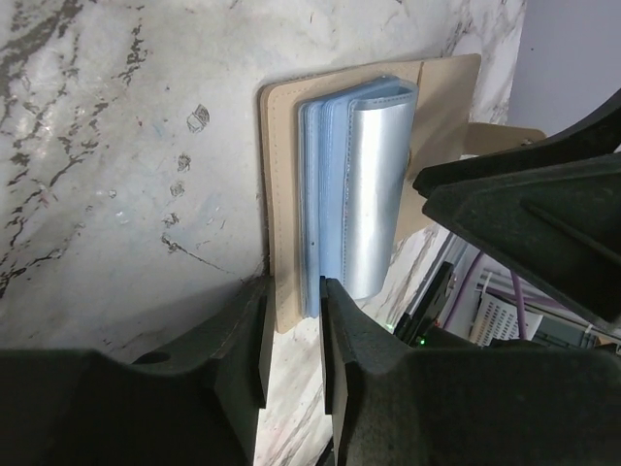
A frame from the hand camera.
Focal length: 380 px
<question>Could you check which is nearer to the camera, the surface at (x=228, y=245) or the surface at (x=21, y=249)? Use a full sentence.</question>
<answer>Between the surface at (x=21, y=249) and the surface at (x=228, y=245), the nearer to the camera turns out to be the surface at (x=21, y=249).</answer>
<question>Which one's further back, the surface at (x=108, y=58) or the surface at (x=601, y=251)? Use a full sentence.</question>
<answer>Comparing how far the surface at (x=108, y=58) and the surface at (x=601, y=251) are from the camera, the farther is the surface at (x=601, y=251).</answer>
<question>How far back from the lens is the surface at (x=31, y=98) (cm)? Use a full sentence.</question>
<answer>The range from the camera to the surface at (x=31, y=98) is 7.1 cm.</answer>
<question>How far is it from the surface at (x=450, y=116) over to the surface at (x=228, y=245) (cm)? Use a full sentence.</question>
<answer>The vector from the surface at (x=450, y=116) to the surface at (x=228, y=245) has a length of 17.8 cm.</answer>
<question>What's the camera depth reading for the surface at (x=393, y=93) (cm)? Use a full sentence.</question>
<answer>Measured from the camera, the surface at (x=393, y=93) is 15.3 cm away.</answer>
